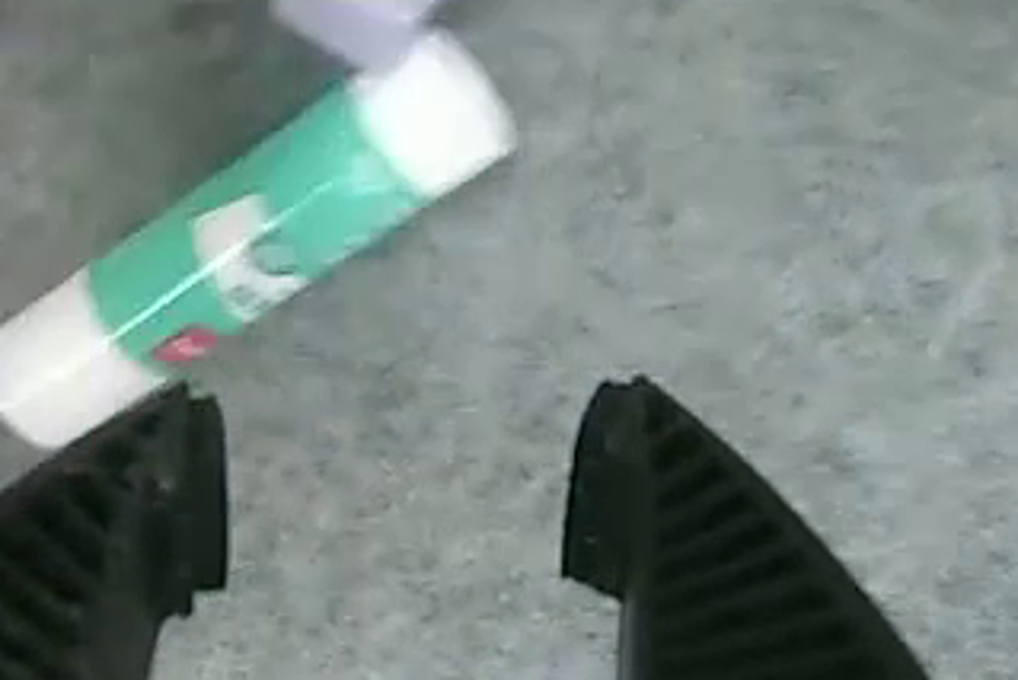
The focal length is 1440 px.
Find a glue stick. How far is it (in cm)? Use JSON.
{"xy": [413, 129], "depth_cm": 17.8}
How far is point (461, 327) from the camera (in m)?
0.213
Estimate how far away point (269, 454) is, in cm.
22.7
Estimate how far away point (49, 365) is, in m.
0.204
